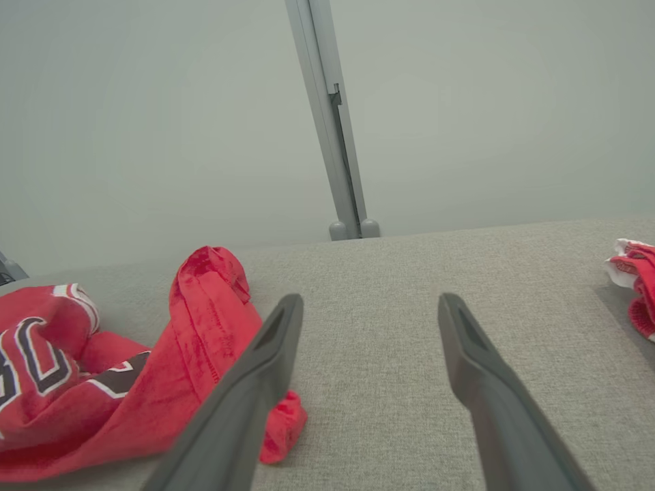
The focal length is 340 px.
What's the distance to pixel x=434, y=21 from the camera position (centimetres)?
52.9

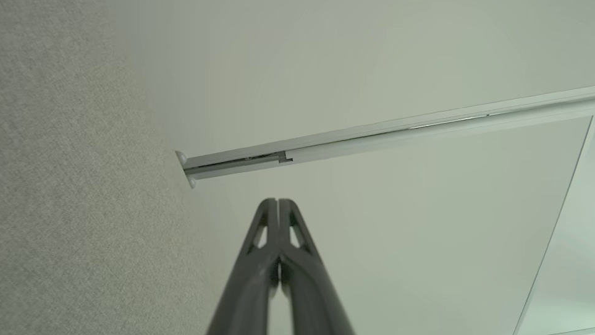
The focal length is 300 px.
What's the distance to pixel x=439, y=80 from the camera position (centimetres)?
71.7

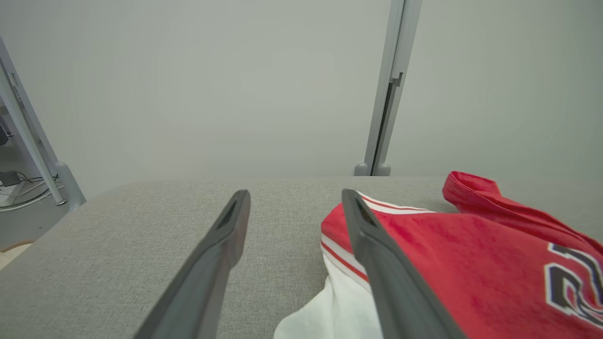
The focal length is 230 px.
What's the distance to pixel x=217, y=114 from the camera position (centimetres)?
65.1

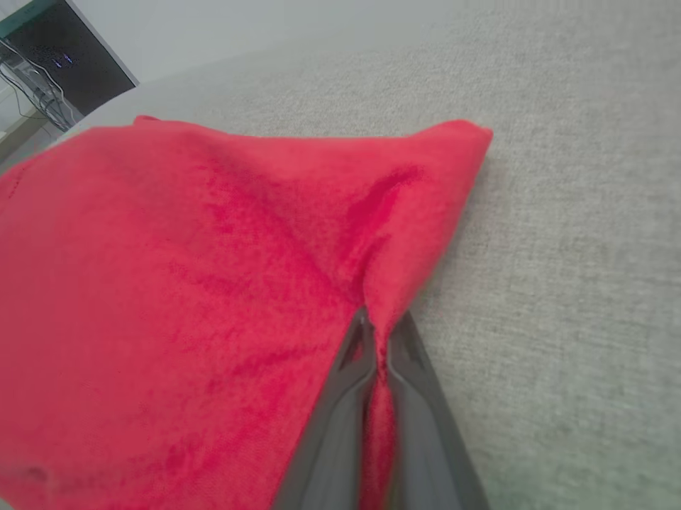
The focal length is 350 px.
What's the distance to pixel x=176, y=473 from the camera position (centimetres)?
8.9

